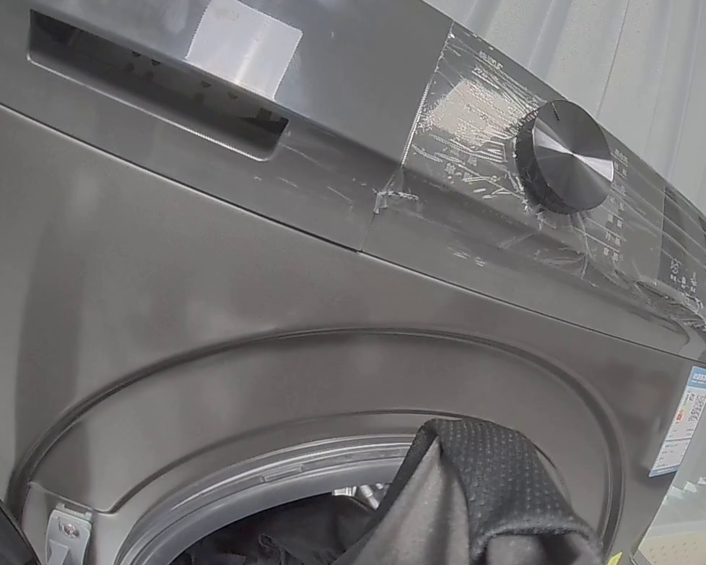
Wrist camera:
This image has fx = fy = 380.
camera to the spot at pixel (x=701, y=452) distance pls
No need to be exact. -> Maybe 1.28 m.
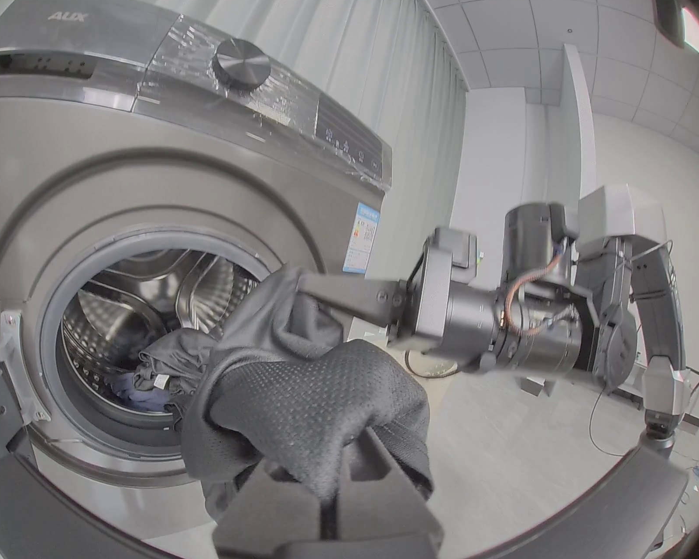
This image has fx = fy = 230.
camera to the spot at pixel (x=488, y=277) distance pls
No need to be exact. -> Maybe 2.15 m.
